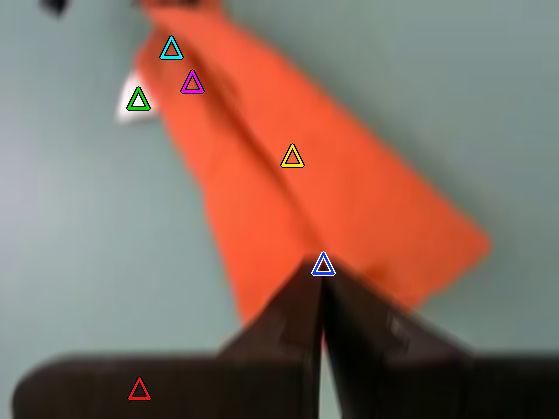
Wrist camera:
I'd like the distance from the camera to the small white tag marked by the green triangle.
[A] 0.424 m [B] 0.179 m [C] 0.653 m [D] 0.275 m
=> [D]
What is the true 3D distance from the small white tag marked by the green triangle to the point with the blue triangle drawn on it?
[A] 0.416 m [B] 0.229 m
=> [B]
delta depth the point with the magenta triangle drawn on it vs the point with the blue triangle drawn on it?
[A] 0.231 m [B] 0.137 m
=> [B]
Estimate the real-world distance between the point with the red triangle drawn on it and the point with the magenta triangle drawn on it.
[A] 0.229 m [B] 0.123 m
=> [A]
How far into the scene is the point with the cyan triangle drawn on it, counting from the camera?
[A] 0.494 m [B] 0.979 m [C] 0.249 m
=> [C]
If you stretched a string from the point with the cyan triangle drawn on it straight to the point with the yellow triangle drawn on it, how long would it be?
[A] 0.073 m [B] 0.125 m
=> [B]
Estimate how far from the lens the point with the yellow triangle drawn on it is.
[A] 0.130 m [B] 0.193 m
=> [B]
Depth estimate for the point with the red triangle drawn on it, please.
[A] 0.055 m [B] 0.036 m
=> [B]
